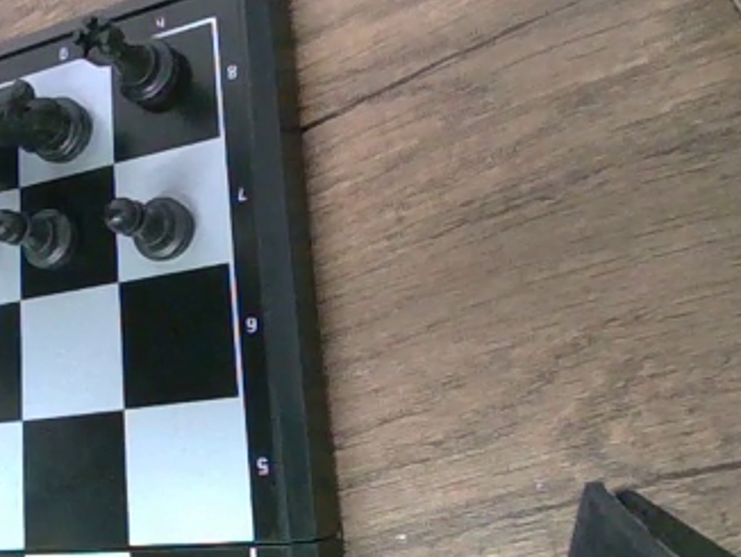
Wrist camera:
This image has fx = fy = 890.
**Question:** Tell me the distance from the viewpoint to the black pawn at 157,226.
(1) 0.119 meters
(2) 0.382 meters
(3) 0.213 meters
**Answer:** 3

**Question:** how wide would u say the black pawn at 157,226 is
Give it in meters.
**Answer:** 0.014 meters

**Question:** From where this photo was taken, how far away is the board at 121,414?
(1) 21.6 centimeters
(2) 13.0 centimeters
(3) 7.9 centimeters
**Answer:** 1

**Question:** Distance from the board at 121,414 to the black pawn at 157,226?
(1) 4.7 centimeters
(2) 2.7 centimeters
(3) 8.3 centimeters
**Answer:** 1

